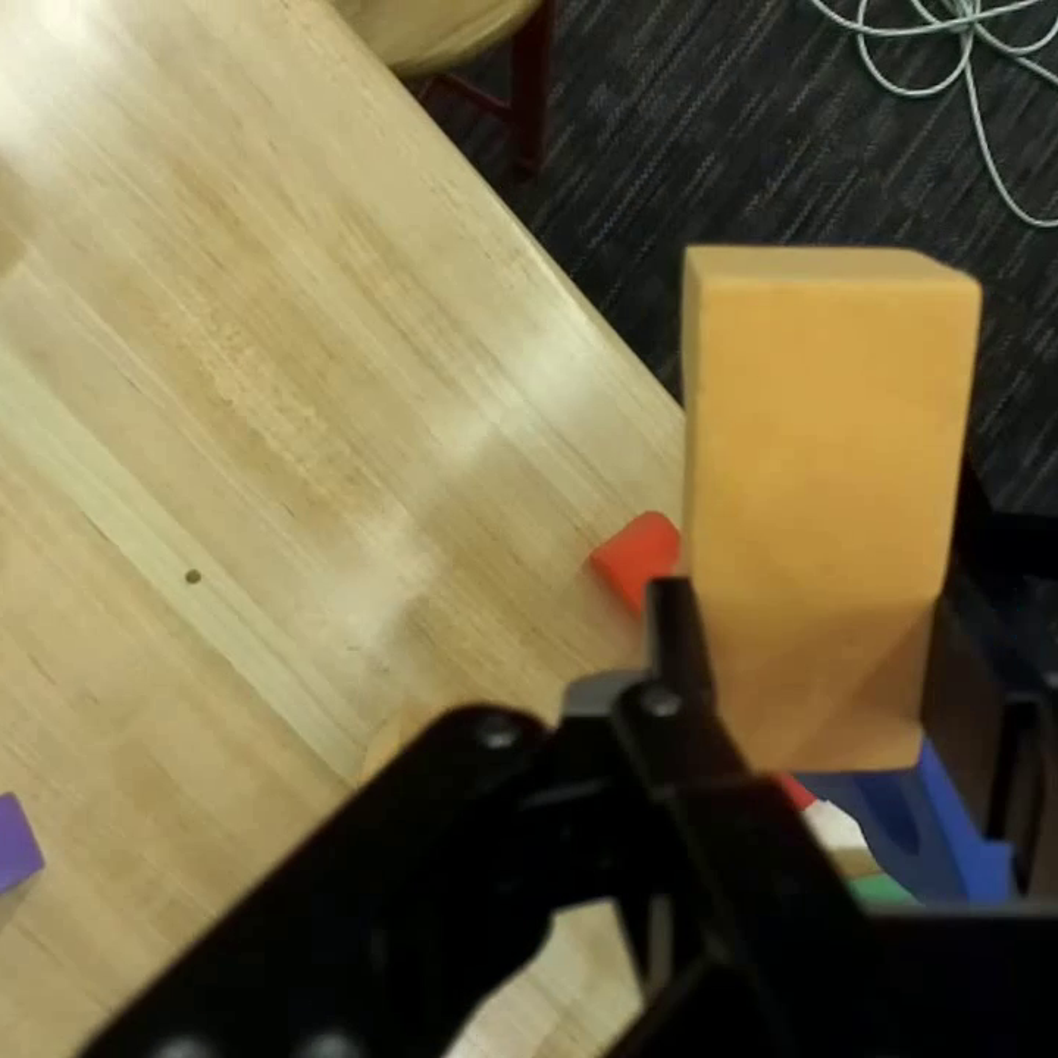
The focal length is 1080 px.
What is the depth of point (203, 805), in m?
0.505
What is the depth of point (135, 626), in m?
0.496
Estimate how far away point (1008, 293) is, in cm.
161.3
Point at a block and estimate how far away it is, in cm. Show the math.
Pixel: (830, 485)
Edges: (824, 771), (833, 248)
Apparent span = √((833 - 824)² + (771 - 248)²) = 523 px
Actual span ≈ 8.2 cm
Depth = focal length · actual span / apparent span = 1080 · 8.2 / 523 = 16.9 cm
